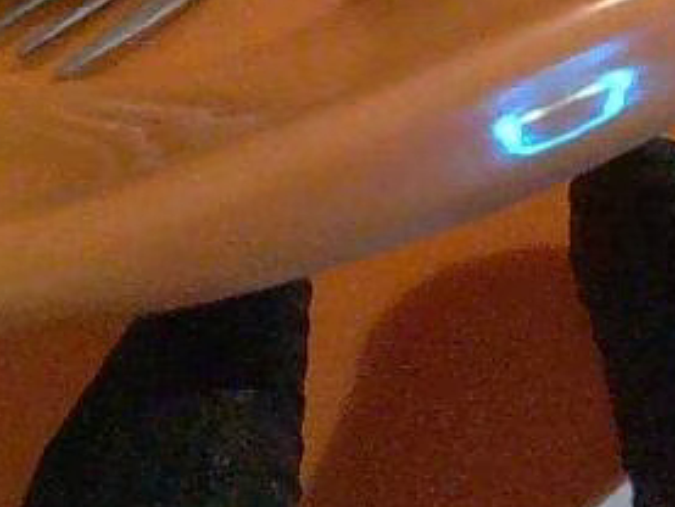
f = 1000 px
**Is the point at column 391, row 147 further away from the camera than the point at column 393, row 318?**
no

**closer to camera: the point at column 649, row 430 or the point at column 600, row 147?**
the point at column 600, row 147

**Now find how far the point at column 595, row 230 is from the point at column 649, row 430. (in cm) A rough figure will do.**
2 centimeters

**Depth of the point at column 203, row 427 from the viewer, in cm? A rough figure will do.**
7 centimeters

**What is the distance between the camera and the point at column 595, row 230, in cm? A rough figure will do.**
8 centimeters

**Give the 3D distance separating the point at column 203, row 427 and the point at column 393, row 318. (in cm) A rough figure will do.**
3 centimeters

